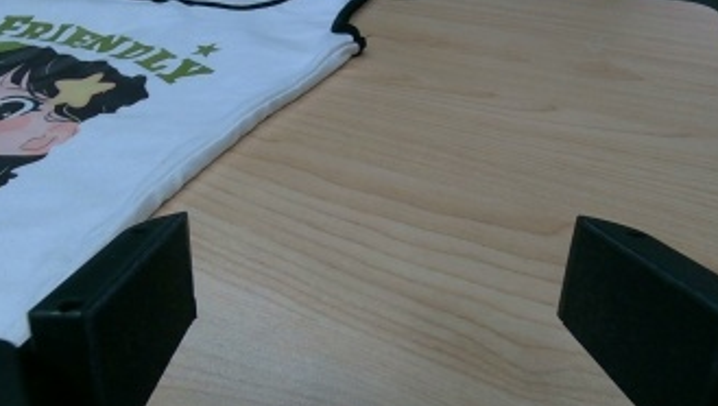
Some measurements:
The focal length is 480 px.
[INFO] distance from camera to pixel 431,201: 197 millimetres
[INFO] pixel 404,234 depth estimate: 182 millimetres
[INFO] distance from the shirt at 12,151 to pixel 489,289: 214 millimetres
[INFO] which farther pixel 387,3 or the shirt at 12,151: pixel 387,3
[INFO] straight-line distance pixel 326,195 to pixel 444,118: 88 millimetres
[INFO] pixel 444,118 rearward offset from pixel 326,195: 52 millimetres
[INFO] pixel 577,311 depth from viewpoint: 98 millimetres
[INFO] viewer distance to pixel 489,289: 163 millimetres
